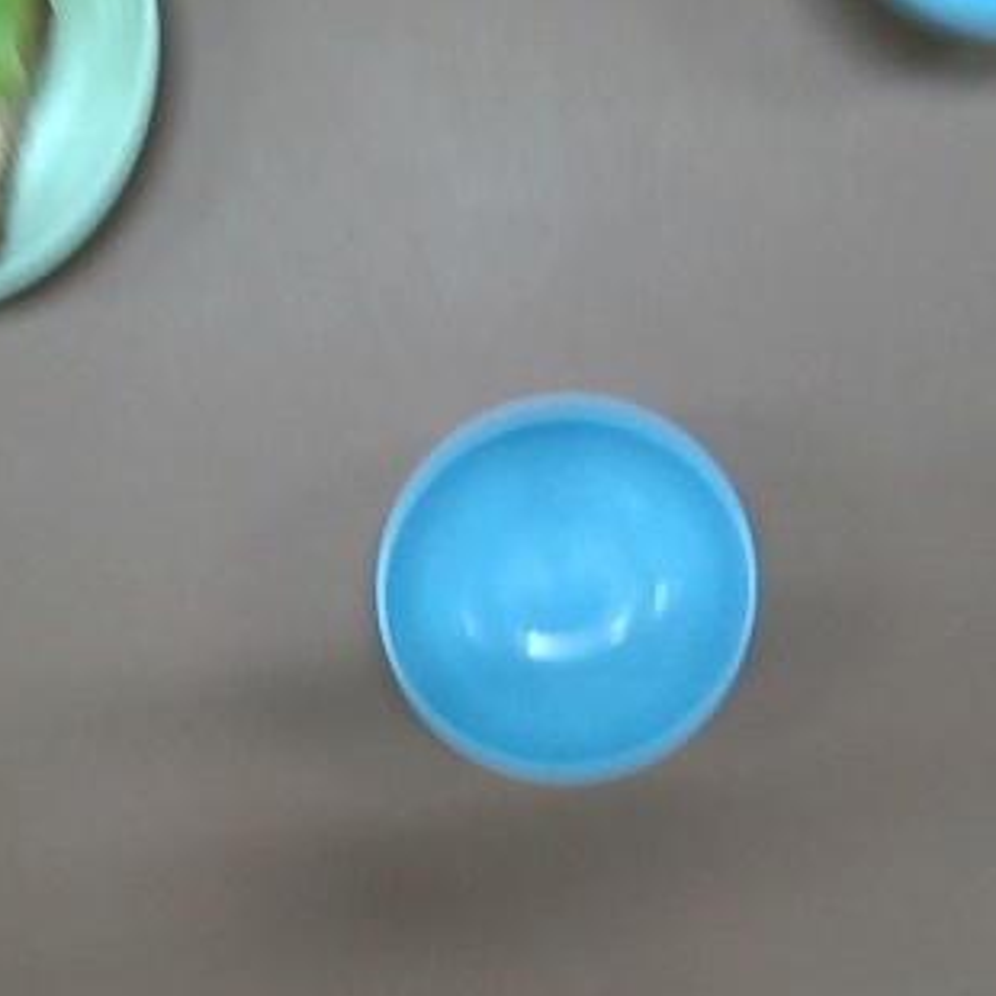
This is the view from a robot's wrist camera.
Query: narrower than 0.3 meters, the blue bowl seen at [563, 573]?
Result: Yes
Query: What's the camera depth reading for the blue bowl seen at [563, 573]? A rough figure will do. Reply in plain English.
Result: That's 0.48 meters.
